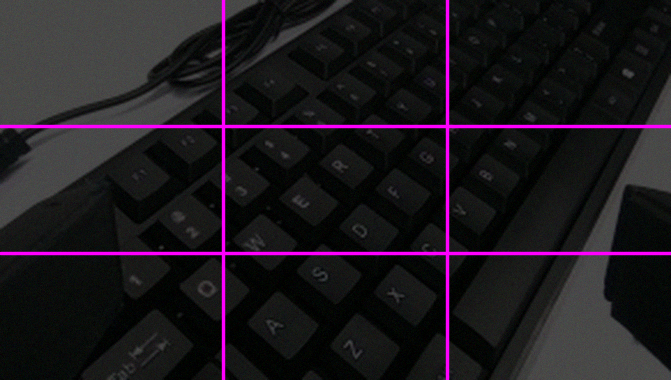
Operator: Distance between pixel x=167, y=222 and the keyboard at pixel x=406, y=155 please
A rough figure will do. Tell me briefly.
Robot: Estimated: 8cm.
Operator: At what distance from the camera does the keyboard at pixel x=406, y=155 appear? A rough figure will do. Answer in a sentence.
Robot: I'd estimate 17cm.
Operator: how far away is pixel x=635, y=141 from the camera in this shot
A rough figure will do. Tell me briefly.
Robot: 20cm from the camera.
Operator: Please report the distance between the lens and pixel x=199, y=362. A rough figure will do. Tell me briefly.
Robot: About 12cm from the camera.
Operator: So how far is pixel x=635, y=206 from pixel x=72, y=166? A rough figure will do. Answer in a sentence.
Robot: I'd say 16cm.
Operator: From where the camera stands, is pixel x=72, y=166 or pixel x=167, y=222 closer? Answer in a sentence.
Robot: The nearer one is pixel x=167, y=222.
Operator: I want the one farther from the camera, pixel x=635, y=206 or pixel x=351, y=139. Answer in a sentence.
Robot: It's pixel x=351, y=139.
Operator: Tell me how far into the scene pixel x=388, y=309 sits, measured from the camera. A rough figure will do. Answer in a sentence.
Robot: Pixel x=388, y=309 sits about 13cm away.
